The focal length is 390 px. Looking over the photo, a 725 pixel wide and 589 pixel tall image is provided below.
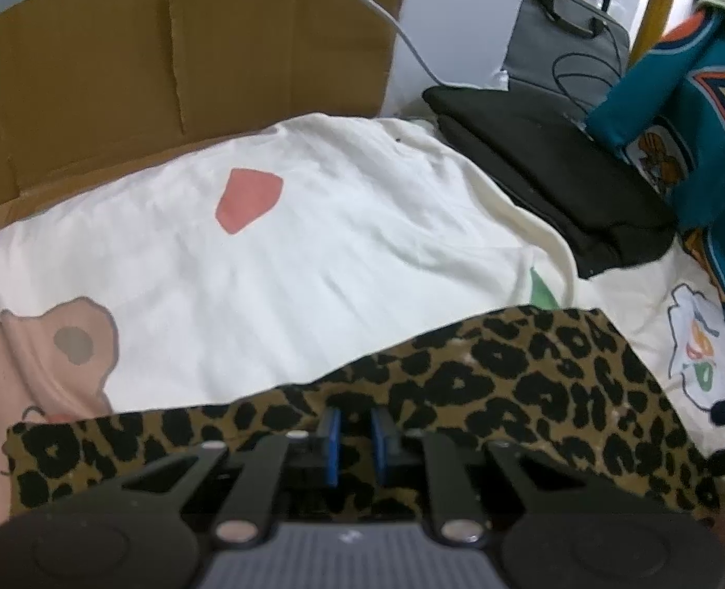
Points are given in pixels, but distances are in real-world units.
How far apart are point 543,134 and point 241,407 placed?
404mm

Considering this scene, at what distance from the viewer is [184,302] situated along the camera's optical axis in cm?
21.4

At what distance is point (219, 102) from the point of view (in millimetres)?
342

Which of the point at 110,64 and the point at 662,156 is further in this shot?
the point at 662,156

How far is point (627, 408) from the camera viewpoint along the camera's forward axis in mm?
176

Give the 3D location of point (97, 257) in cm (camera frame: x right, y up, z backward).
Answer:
(-18.6, 2.9, -22.6)

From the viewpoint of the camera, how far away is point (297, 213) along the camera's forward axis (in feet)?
0.90

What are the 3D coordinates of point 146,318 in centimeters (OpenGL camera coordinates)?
(-12.7, -1.3, -20.2)

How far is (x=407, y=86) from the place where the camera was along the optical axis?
409 mm

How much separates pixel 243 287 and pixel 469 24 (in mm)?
407

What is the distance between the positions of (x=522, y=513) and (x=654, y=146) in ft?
1.68

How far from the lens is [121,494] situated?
61 millimetres

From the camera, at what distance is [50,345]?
0.17 m

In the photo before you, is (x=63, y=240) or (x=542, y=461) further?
(x=63, y=240)

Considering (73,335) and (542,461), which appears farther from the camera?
(73,335)

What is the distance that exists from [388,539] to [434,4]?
0.47 metres

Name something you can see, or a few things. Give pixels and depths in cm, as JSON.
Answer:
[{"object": "cream sheet", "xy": [261, 251], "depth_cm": 24.7}]

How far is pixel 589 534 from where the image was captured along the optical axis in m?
0.05
